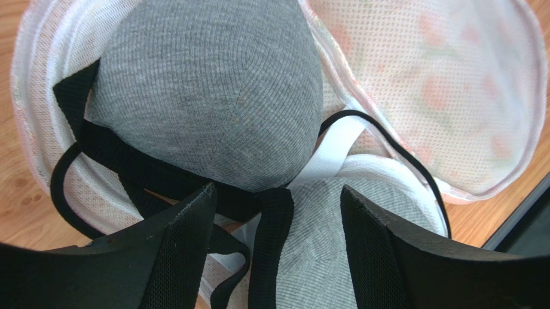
- you're the gripper. is the black strap located at (274,251) less than 5 centimeters from your fingertips?
[A] Yes
[B] No
- [A]
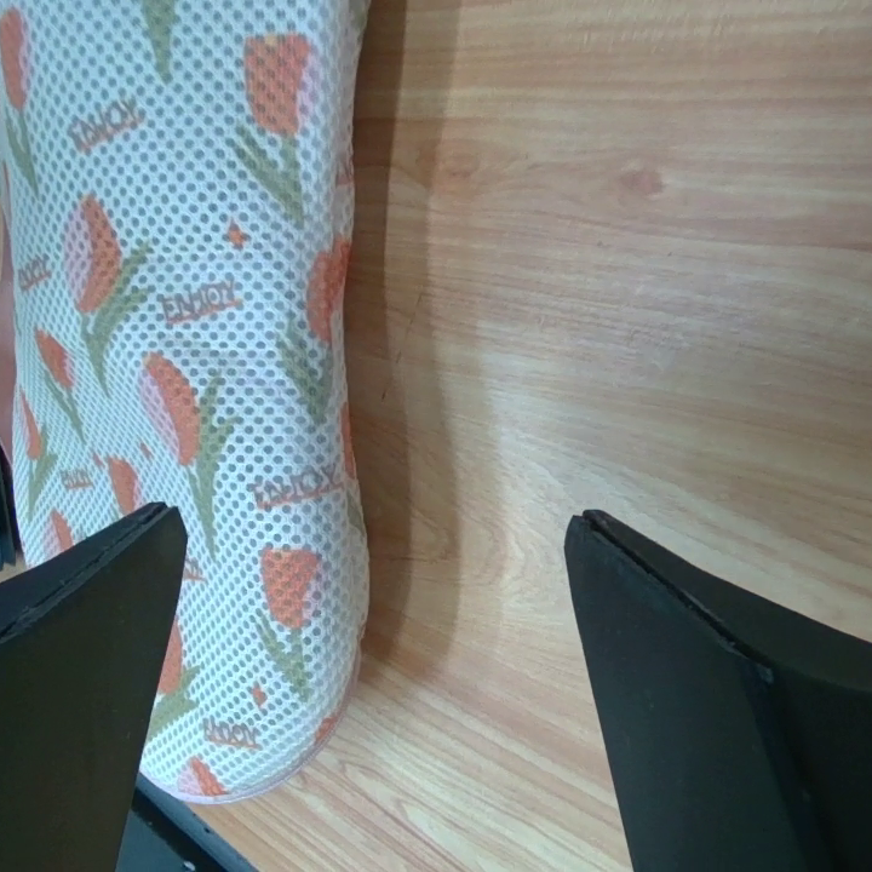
- you're the gripper. is the laundry bag located at (190,362) less than 4 centimeters from your fingertips?
[A] Yes
[B] No
- [B]
